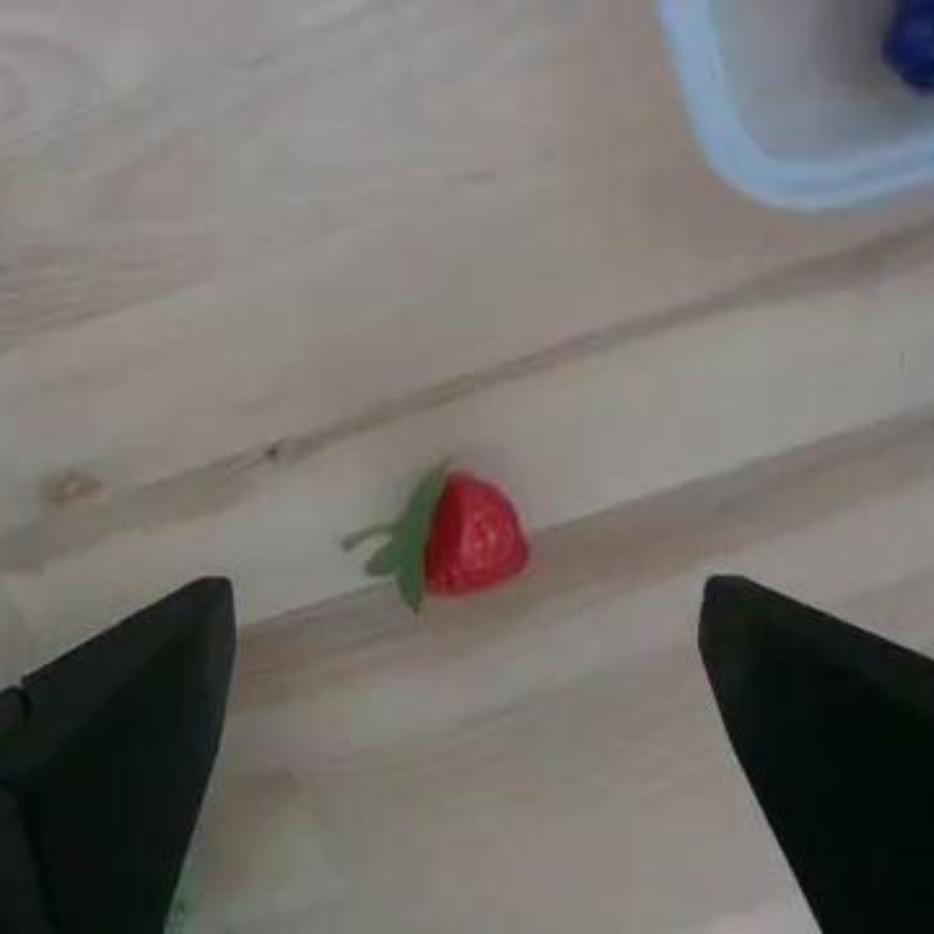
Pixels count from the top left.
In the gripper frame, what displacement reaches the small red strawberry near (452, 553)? Right: 0.003 m, down: 0.035 m and forward: 0.095 m.
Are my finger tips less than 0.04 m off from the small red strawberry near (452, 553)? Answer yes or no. No.
